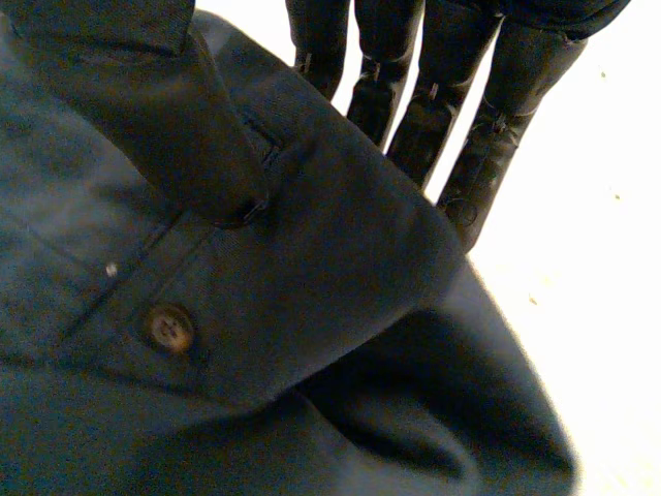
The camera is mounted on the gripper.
distance from the surface at <611, 395> to the surface at <636, 309> (inches)? Number only.
=> 4.0
Estimate the distance from the camera to the surface at <564, 165>. In inches, please. Number only.
=> 17.6
Is the surface at <611, 395> more distant from the camera than 9 inches? Reply YES or NO.
=> YES
